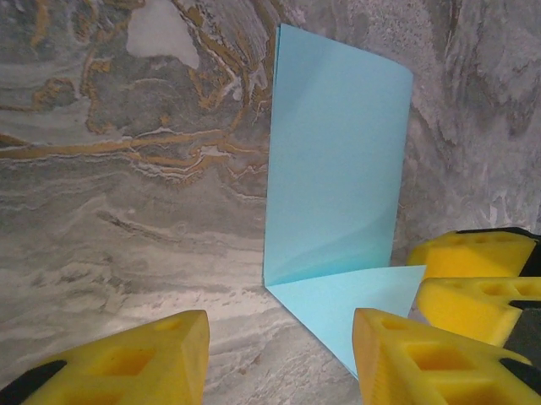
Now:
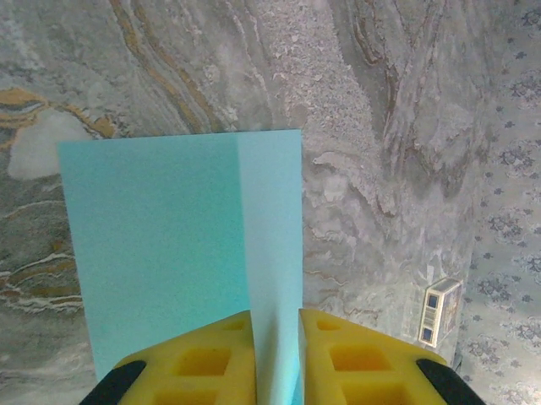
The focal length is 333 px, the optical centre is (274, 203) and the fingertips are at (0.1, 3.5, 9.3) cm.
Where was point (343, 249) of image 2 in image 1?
[405, 171]
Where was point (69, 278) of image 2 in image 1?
[174, 151]
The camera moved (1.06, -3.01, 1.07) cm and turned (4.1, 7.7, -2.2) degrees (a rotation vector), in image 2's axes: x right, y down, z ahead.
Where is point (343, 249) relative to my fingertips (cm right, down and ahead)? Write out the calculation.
Same point in image 1: (405, 171)
Lens distortion: small
Without the rotation = (405, 171) rotated by (-4.1, -7.7, 2.2) degrees = (356, 200)
Disparity in y = 200 - 249 = -49 px
Pixels from centre = 200 - 203 = -3 px
Depth = (focal length · move down - pixels from centre · move ahead) / disparity = (333 · (-3.01) - (-3) · 1.07) / (-49) = (-1002.33 - (-3.21)) / (-49) = -999.12 / (-49) = 20.4 cm
Right of the camera = (x - centre x) · depth / focal length = (343 - 274) · 20.4 / 333 = 4.2 cm
Down from the camera = (y - centre y) · depth / focal length = (249 - 203) · 20.4 / 333 = 2.8 cm
From the fingertips = (right, down, depth) - fingertips = (4.2, 2.8, 20.4) - (0.1, 3.5, 9.3) = (4.1, -0.7, 11.1) cm
Would closing now pinch that exact spot? no
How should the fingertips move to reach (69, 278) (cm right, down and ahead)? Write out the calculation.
Same point in image 1: (174, 151)
Lens distortion: small
Without the rotation = (174, 151) rotated by (-4.1, -7.7, 2.2) degrees = (126, 168)
Disparity in y = 168 - 278 = -110 px
Pixels from centre = 168 - 203 = -35 px
Depth = (focal length · move down - pixels from centre · move ahead) / disparity = (333 · (-3.01) - (-35) · 1.07) / (-110) = (-1002.33 - (-37.45)) / (-110) = -964.88 / (-110) = 8.8 cm
Right of the camera = (x - centre x) · depth / focal length = (69 - 274) · 8.8 / 333 = -5.4 cm
Down from the camera = (y - centre y) · depth / focal length = (278 - 203) · 8.8 / 333 = 2.0 cm
From the fingertips = (right, down, depth) - fingertips = (-5.4, 2.0, 8.8) - (0.1, 3.5, 9.3) = (-5.5, -1.5, -0.5) cm
Would closing now pinch that exact spot? no
